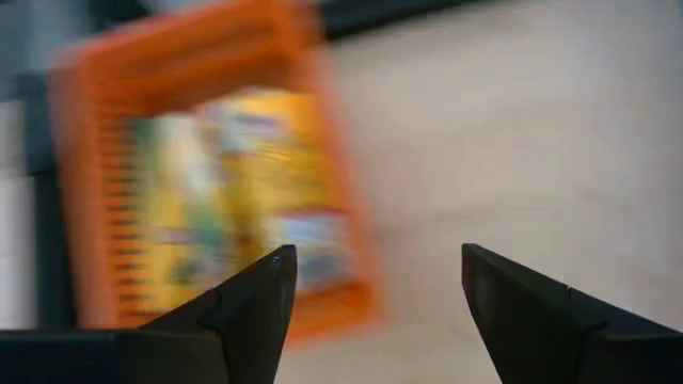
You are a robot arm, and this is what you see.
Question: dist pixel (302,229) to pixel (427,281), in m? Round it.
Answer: 0.07 m

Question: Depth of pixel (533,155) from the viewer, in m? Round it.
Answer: 0.19 m

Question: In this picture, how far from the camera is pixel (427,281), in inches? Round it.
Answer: 7 in

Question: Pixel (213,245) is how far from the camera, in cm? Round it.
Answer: 17 cm

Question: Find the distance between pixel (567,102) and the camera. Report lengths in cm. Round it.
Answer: 19 cm

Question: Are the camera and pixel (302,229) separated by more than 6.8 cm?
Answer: yes

